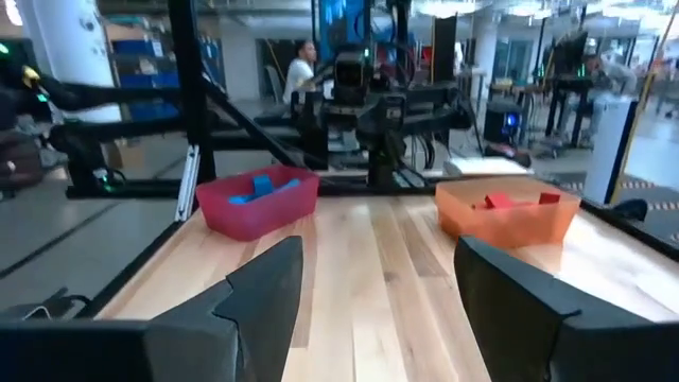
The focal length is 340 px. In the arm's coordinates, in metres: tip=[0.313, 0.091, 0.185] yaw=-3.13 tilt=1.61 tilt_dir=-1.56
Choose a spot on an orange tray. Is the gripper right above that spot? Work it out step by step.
Orange tray: at (509, 213)
Spot straight below the gripper: below the image
Error right in the image ≈ 0.218 m
Error up in the image ≈ 0.352 m
Image right, in the arm's axes = (cos(yaw), sin(yaw)) = (cos(-3.13), sin(-3.13)) = (-1.000, -0.012)
Image up, in the arm's axes = (-sin(yaw), cos(yaw)) = (0.012, -1.000)
Move = error right * image right + error up * image up = 0.218 * (-1.000, -0.012) + 0.352 * (0.012, -1.000) = (-0.214, -0.355) m
Goal = tip + move = (0.313, 0.091) + (-0.214, -0.355) = (0.099, -0.264) m
Length of the move = sqrt((-0.214)^2 + (-0.355)^2) = 0.415 m
Lined up (within 0.02 m)? 0.415 >= 0.02, so no
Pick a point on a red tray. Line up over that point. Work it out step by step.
Red tray: at (257, 202)
Spot straight below the gripper: below the image
Error right in the image ≈ -0.145 m
Error up in the image ≈ 0.385 m
Image right, in the arm's axes = (cos(yaw), sin(yaw)) = (cos(-3.13), sin(-3.13)) = (-1.000, -0.012)
Image up, in the arm's axes = (-sin(yaw), cos(yaw)) = (0.012, -1.000)
Move = error right * image right + error up * image up = -0.145 * (-1.000, -0.012) + 0.385 * (0.012, -1.000) = (0.150, -0.383) m
Goal = tip + move = (0.313, 0.091) + (0.150, -0.383) = (0.463, -0.292) m
Length of the move = sqrt(0.150^2 + (-0.383)^2) = 0.411 m
Lined up before moving (within 0.02 m)? 0.411 >= 0.02, so no
